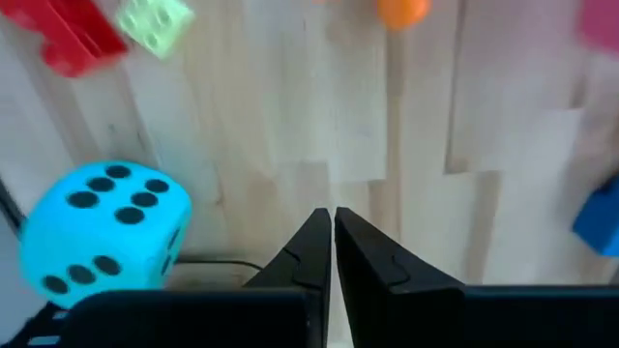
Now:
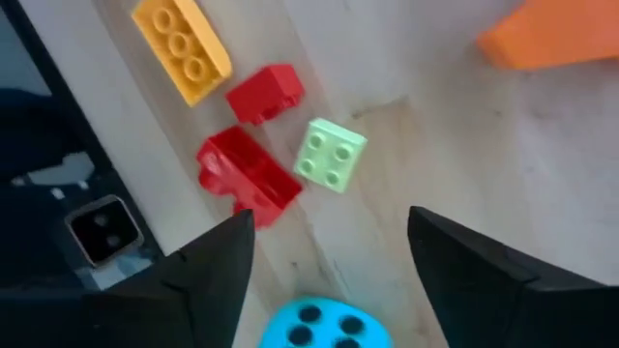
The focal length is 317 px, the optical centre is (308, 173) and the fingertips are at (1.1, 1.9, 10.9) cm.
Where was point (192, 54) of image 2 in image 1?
out of view
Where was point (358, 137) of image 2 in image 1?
[185, 9]
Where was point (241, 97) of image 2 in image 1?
out of view
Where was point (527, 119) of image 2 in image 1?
[321, 38]
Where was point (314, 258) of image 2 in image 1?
[135, 127]
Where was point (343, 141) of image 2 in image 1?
[168, 5]
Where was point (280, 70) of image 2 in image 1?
out of view
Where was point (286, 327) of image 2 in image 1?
[90, 177]
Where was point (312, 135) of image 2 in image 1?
out of view
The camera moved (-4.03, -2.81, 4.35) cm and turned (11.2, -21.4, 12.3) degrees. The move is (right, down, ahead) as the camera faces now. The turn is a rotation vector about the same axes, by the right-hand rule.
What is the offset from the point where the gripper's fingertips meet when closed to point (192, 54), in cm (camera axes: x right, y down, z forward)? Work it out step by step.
Match in image 1: out of view, so can't triangulate
Depth by eye ≈ 18.3 cm
Right of the camera = (x − centre x) × depth ÷ focal length = (192 − 308) × 18.3 ÷ 317 = -6.7 cm
Down from the camera = (y − centre y) × depth ÷ focal length = (54 − 173) × 18.3 ÷ 317 = -6.9 cm
From the fingertips = (right, down, depth) − fingertips = (-6.7, -6.9, 18.3) − (1.1, 1.9, 10.9) = (-7.8, -8.8, 7.4) cm
Between the fingers? no
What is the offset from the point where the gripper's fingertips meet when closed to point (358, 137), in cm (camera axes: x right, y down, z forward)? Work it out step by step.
Match in image 1: (185, 9)
Lens distortion: small
Without the rotation = (185, 9) rotated by (-11.2, 21.4, -12.3) degrees = (291, 104)
Shift in x = 291 − 358 = -67 px
Pixels from centre = 291 − 308 = -17 px
Depth = (focal length × move right − pixels from centre × move ahead) ÷ shift = (317 × (-4.03) − (-17) × 4.35) ÷ (-67) = (-1277.51 − (-73.95)) ÷ (-67) = -1203.56 ÷ (-67) = 18.0 cm
Right of the camera = (x − centre x) × depth ÷ focal length = (358 − 308) × 18.0 ÷ 317 = 2.8 cm
Down from the camera = (y − centre y) × depth ÷ focal length = (137 − 173) × 18.0 ÷ 317 = -2.0 cm
From the fingertips = (right, down, depth) − fingertips = (2.8, -2.0, 18.0) − (1.1, 1.9, 10.9) = (1.7, -3.9, 7.1) cm
Between the fingers? no
